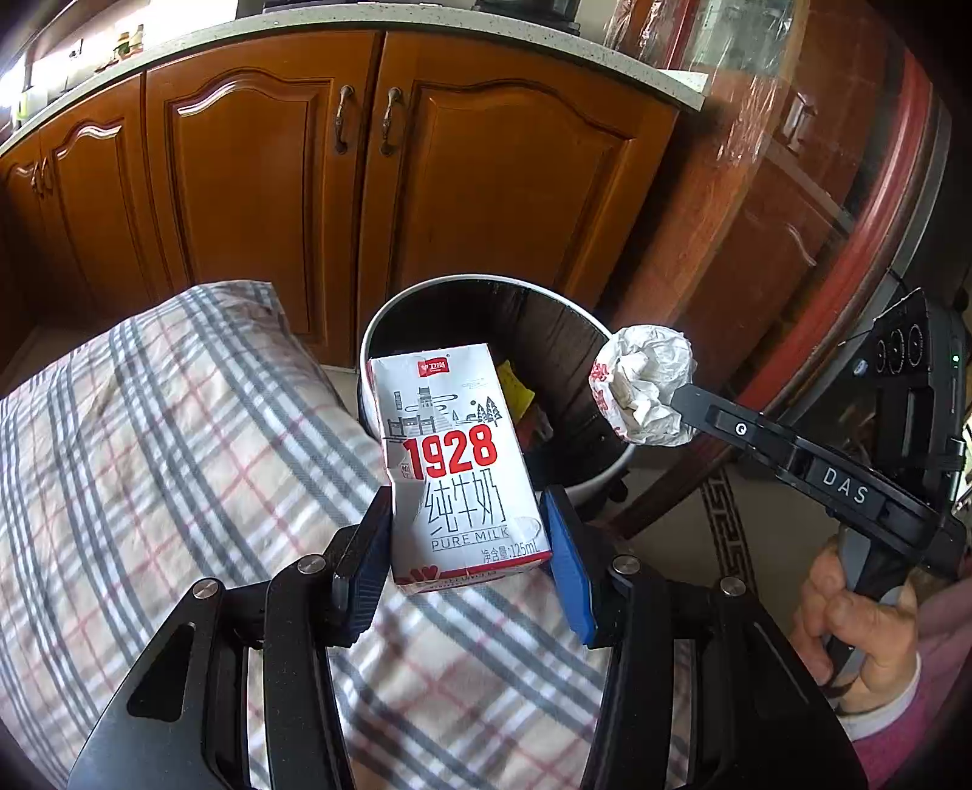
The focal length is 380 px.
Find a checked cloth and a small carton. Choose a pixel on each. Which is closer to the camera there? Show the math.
Checked cloth: at (187, 445), depth ≈ 18.1 cm
Small carton: at (467, 519), depth ≈ 10.5 cm
Comparison: 10.5 < 18.1
Answer: small carton
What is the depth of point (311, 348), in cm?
76.9
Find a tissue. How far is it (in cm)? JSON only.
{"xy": [639, 369], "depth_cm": 15.7}
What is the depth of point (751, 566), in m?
0.730
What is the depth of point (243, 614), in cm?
6.2
